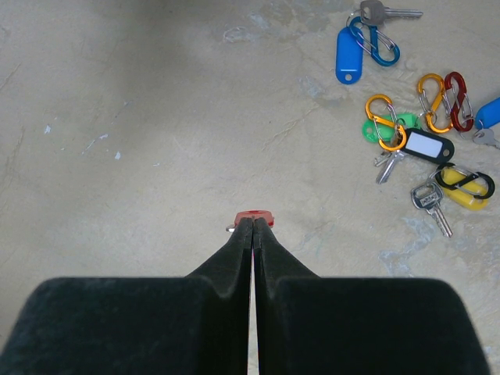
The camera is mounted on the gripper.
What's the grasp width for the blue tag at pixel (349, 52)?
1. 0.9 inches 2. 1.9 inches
1
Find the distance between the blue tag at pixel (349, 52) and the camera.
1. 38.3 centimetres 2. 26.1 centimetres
2
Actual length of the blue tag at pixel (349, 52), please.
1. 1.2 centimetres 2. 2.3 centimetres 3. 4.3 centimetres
3
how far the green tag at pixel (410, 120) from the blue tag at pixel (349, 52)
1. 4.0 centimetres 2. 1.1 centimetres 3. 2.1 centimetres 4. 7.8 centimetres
4
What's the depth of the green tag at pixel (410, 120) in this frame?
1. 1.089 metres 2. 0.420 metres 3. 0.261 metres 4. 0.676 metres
3
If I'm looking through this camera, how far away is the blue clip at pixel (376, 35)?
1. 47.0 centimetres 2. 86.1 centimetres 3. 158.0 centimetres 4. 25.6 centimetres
4
